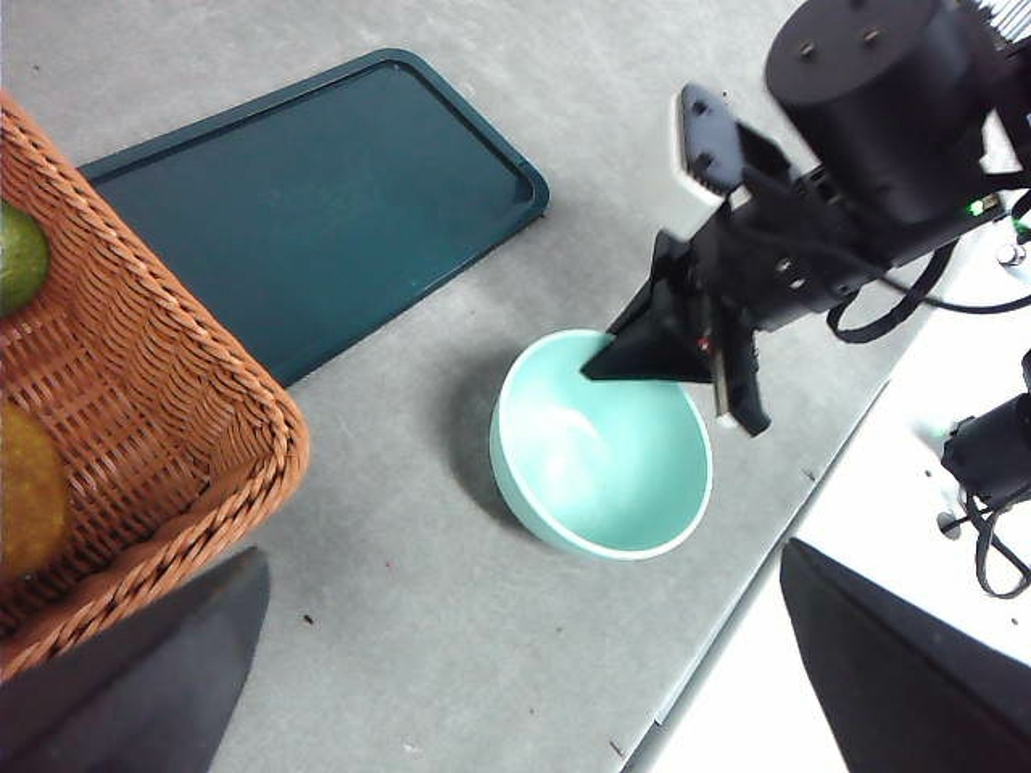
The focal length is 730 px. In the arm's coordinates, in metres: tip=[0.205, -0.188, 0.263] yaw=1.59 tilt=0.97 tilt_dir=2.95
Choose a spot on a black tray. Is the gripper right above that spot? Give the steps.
Black tray: pixel (308, 200)
Where the gripper would land: (373, 751)
Offset right in the image ≈ -0.071 m
Offset up in the image ≈ 0.288 m
Image right, in the arm's axes = (cos(yaw), sin(yaw)) = (cos(1.59), sin(1.59)) = (-0.019, 1.000)
Image up, in the arm's axes = (-sin(yaw), cos(yaw)) = (-1.000, -0.019)
Move = offset right × image right + offset up × image up = -0.071 × (-0.019, 1.000) + 0.288 × (-1.000, -0.019) = (-0.287, -0.076) m
Target = tip + move = (0.205, -0.188) + (-0.287, -0.076) = (-0.082, -0.264) m
Distance to move = √((-0.287)² + (-0.076)²) = 0.297 m
Lined up (within 0.02 m)? 0.297 ≥ 0.02, so no
